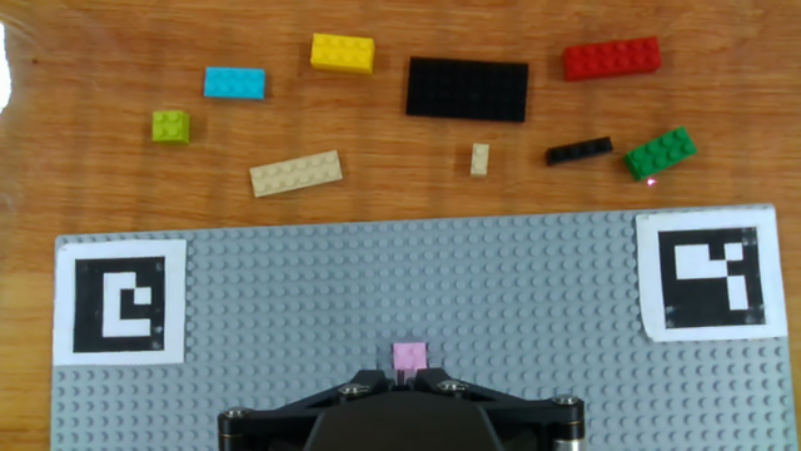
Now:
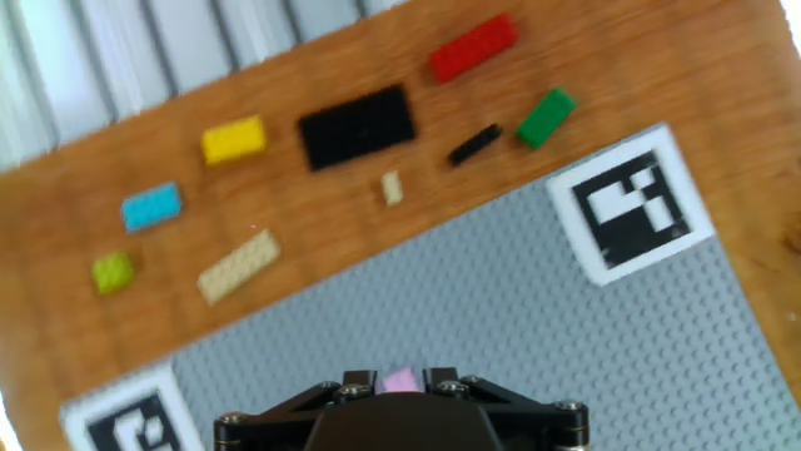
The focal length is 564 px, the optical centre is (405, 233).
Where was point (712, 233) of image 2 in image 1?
[784, 335]
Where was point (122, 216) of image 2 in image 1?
[202, 80]
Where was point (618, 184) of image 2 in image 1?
[707, 247]
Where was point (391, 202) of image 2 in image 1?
[474, 173]
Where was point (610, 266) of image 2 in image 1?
[669, 325]
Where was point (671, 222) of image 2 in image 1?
[747, 306]
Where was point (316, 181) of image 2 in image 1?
[406, 124]
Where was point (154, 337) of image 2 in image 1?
[181, 209]
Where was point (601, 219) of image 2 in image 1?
[679, 275]
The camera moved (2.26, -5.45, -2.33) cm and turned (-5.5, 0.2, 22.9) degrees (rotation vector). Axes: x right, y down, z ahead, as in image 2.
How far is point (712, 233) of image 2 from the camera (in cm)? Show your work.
Same point in image 1: (784, 335)
Lens distortion: small
With the camera's turn undone = (784, 335) rotated by (5.5, -0.2, -22.9) degrees = (780, 127)
Disparity in y = 127 − 233 = -106 px
Pixels from centre = 127 − 233 = -106 px
Depth = (focal length × move down − pixels from centre × move ahead) / disparity = (564 × (-5.45) − (-106) × (-2.33)) / (-106) = (-3073.8 − 246.98) / (-106) = -3320.78 / (-106) = 31.3 cm
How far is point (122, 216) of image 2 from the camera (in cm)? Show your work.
Same point in image 1: (202, 80)
Lens distortion: small
With the camera's turn undone = (202, 80) rotated by (5.5, -0.2, -22.9) degrees = (139, 117)
Disparity in y = 117 − 216 = -99 px
Pixels from centre = 117 − 233 = -116 px
Depth = (focal length × move down − pixels from centre × move ahead) / disparity = (564 × (-5.45) − (-116) × (-2.33)) / (-99) = (-3073.8 − 270.28) / (-99) = -3344.08 / (-99) = 33.8 cm
